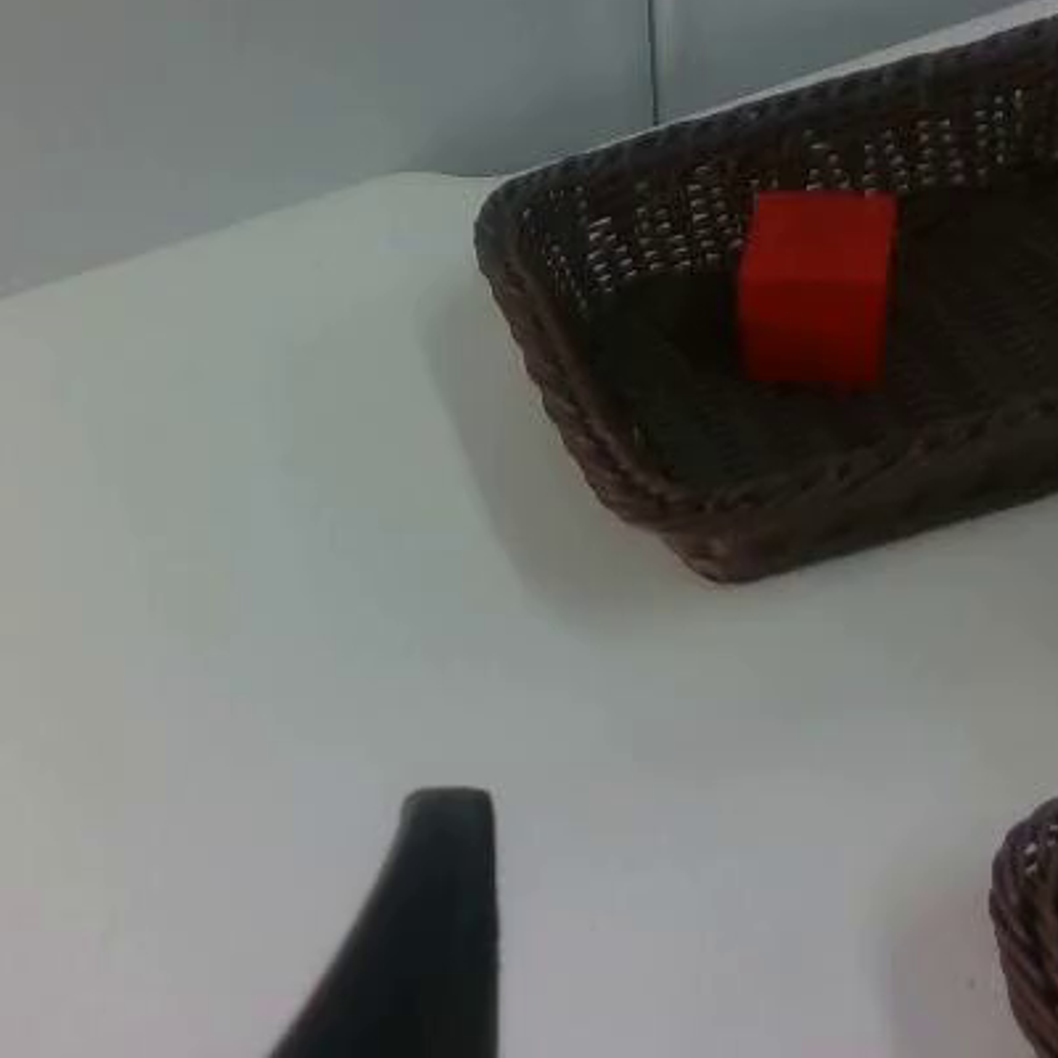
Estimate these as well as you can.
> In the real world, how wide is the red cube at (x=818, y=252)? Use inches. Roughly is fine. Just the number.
2
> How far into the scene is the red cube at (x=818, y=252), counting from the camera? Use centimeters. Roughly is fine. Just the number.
56
